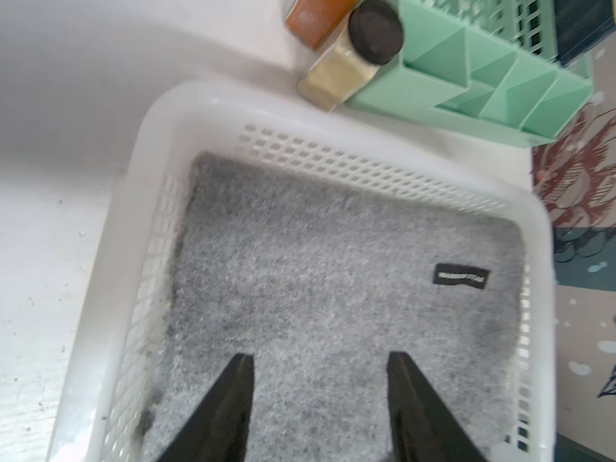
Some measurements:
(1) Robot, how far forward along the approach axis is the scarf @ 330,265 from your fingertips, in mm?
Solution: 117mm
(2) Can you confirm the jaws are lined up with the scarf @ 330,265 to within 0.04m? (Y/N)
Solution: N
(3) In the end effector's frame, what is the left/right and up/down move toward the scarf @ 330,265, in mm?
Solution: right by 6mm / down by 60mm
